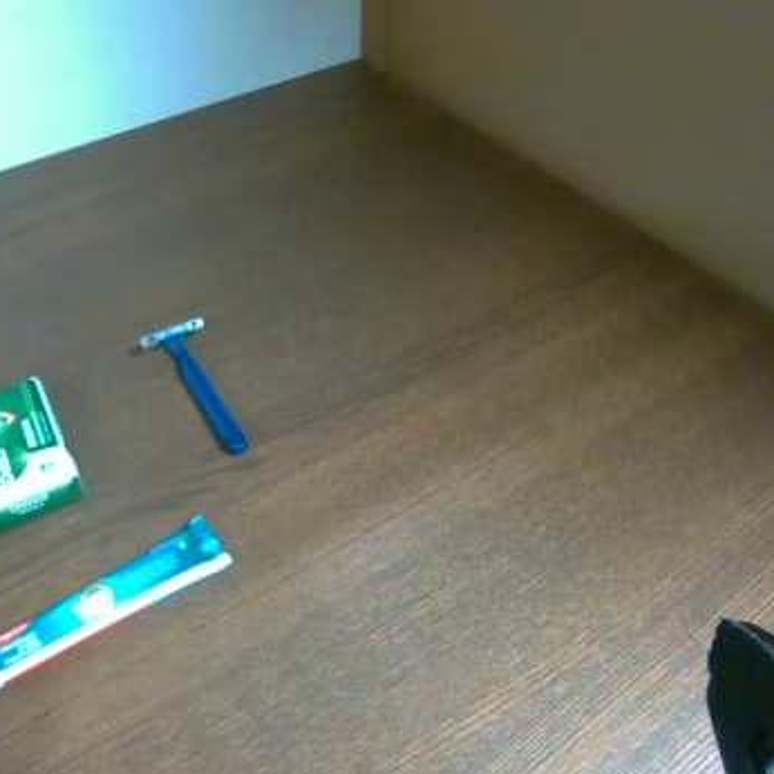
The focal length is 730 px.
Q1. Looking from the camera, should the label 'the green packet located at (21,470) is on the right of the toothpaste tube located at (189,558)' be rejected?
Options: yes | no
A1. yes

Q2. Which is nearer the left edge of the frame, the green packet located at (21,470) or the toothpaste tube?
Options: the toothpaste tube | the green packet
A2. the green packet

